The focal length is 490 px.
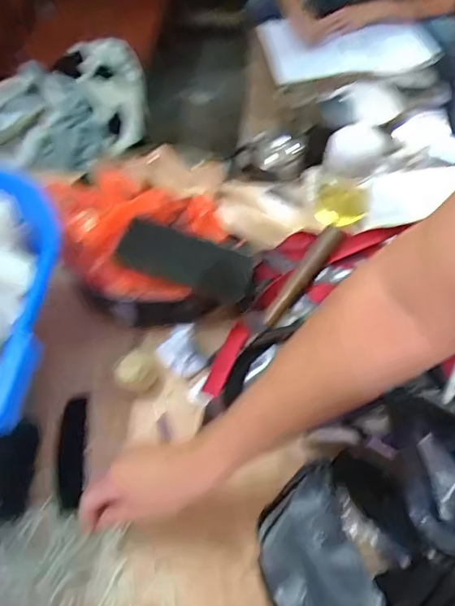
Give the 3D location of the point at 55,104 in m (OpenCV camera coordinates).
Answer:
(-0.462, -0.534, 1.306)

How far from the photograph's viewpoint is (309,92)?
110.3 centimetres

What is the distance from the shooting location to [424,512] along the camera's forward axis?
475mm

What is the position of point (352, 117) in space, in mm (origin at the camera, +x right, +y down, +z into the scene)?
(261, -388, 1016)

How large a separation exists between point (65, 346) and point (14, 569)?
0.809ft

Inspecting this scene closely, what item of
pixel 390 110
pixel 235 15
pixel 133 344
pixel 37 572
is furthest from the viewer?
pixel 235 15

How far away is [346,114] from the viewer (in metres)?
0.997

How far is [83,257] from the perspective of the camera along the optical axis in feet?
1.901

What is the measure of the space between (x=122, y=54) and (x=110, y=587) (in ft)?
4.848

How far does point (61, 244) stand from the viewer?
1.884 ft

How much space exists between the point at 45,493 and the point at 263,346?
0.936 feet

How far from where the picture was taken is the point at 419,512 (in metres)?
0.477

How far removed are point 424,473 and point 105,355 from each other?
1.311ft

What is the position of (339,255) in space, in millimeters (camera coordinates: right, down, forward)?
(137, -58, 596)

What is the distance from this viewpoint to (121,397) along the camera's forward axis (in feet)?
1.887

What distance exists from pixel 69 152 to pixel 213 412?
980 mm

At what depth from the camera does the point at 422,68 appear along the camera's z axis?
132.4 centimetres

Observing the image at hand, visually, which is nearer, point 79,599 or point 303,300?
point 79,599

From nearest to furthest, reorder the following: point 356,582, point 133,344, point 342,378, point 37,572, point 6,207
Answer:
point 342,378 → point 356,582 → point 37,572 → point 6,207 → point 133,344

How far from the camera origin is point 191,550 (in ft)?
1.630

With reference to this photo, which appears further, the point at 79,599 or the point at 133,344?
the point at 133,344

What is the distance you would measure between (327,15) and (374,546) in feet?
4.605
